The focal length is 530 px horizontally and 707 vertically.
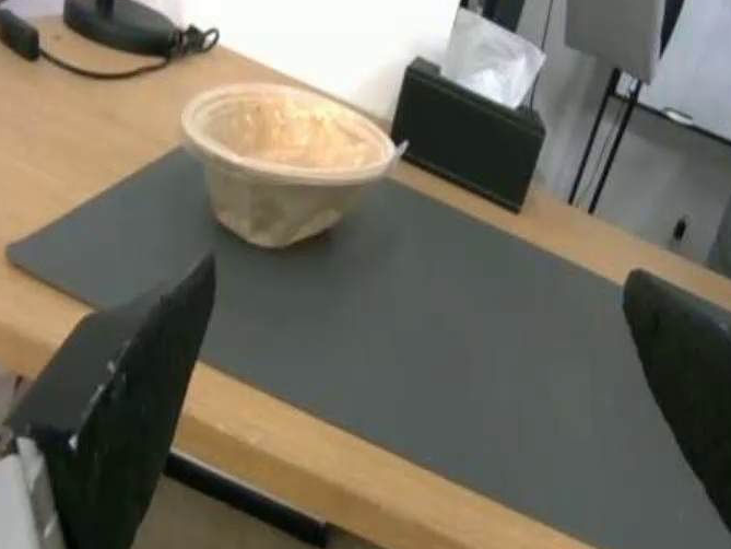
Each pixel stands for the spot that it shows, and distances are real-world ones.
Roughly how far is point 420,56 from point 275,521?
0.879 meters

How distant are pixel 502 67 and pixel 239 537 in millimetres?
937

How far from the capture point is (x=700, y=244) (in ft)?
9.216

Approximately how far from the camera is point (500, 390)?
39.2 centimetres

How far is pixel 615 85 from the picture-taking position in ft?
8.180

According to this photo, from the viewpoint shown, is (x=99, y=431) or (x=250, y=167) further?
(x=250, y=167)

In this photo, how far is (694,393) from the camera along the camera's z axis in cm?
10.3

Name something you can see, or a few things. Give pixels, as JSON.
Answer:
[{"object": "shallow beige bowl", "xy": [287, 160]}]

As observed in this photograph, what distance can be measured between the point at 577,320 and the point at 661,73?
2484 millimetres

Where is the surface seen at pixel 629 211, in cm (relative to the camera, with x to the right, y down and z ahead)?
(144.5, -25.6, 285.2)

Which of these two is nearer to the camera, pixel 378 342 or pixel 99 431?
pixel 99 431

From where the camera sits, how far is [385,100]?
34.68 inches

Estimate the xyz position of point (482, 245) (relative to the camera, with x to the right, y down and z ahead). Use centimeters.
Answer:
(13.2, -2.4, 59.3)

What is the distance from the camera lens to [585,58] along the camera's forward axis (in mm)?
2736

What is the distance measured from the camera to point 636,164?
2782 mm

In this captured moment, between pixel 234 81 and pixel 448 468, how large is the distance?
58.8 centimetres

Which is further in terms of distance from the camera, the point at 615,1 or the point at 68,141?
the point at 615,1

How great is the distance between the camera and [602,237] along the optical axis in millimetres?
774
